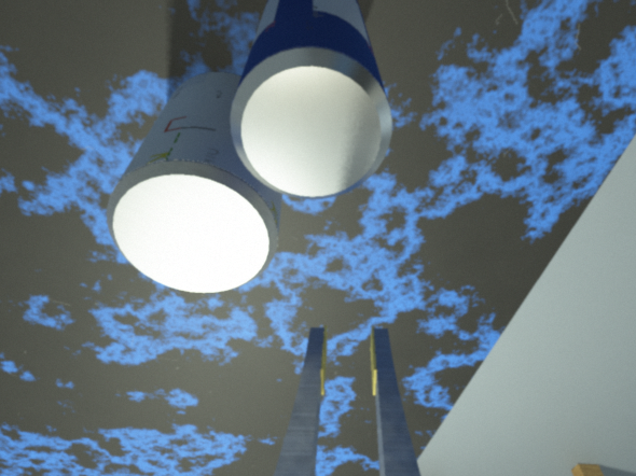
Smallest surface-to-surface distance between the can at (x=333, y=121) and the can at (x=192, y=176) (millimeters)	18
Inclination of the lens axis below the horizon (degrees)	52
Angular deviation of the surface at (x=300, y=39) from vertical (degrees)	0
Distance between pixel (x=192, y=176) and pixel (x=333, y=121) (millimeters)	69
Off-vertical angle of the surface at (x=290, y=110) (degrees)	90
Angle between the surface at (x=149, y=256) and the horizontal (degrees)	0
